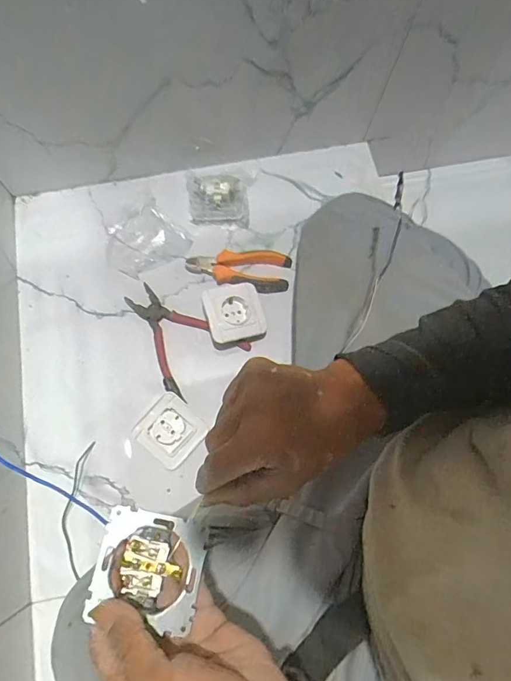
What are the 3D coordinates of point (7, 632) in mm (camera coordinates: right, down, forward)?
(-298, 350, 503)

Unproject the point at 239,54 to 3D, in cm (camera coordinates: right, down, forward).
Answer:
(-2.2, -37.2, 55.8)

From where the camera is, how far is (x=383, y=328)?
48.4 cm

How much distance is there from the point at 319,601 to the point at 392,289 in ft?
1.03

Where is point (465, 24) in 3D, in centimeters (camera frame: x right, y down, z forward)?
(25.6, -38.8, 54.1)

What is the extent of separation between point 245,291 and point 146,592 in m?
0.41

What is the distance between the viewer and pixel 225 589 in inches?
16.35

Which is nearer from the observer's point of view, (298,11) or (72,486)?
(298,11)

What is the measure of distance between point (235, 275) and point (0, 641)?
0.55 m

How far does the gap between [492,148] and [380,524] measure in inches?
31.80

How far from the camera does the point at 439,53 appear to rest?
23.75 inches

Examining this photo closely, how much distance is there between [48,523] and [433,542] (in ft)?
1.53

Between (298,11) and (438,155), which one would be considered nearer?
(298,11)

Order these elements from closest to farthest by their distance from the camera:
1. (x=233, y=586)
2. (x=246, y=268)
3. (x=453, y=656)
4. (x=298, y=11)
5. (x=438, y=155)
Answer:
(x=453, y=656), (x=233, y=586), (x=298, y=11), (x=246, y=268), (x=438, y=155)

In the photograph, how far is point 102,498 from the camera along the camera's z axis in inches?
22.04

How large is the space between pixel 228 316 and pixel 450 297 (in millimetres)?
282

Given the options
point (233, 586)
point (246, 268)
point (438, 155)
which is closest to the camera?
point (233, 586)

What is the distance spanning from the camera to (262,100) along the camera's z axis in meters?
0.65

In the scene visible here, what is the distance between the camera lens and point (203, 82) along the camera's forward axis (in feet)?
1.88

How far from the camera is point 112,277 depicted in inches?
25.65

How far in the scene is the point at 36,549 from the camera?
536 mm

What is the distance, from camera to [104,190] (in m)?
0.69

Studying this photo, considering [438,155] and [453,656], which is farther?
[438,155]
